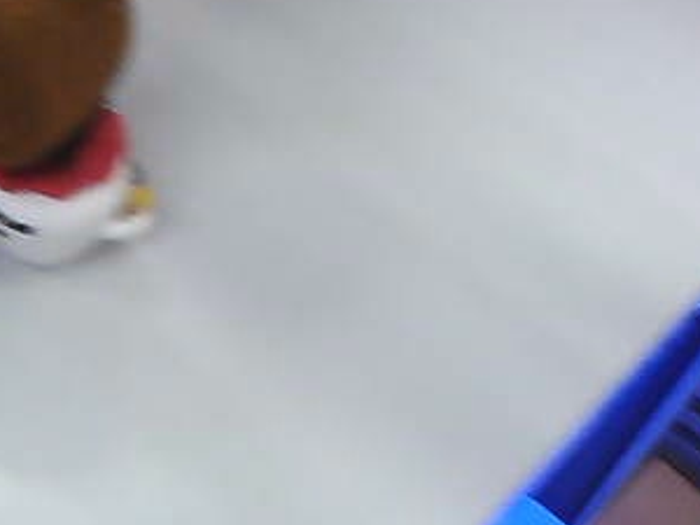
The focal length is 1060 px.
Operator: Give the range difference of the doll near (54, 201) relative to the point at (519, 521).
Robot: -765 mm
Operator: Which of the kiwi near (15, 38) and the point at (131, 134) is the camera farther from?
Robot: The point at (131, 134)
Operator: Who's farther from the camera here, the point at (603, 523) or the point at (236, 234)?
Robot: The point at (603, 523)
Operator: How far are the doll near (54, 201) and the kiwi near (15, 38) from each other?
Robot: 62 mm
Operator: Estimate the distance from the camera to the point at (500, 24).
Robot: 517 mm
